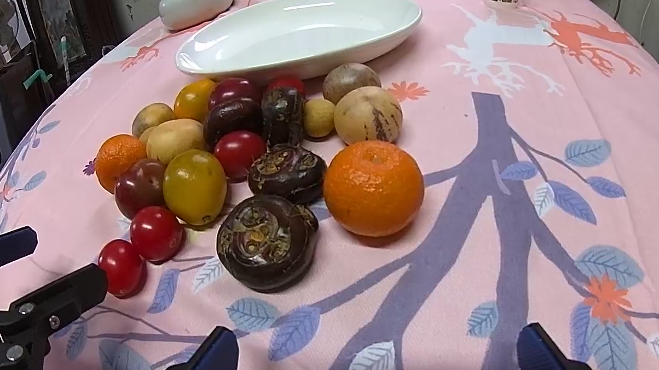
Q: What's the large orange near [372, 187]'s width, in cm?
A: 4.5
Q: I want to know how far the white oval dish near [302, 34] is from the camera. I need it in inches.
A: 12.6
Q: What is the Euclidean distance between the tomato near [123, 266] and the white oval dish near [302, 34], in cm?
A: 30.1
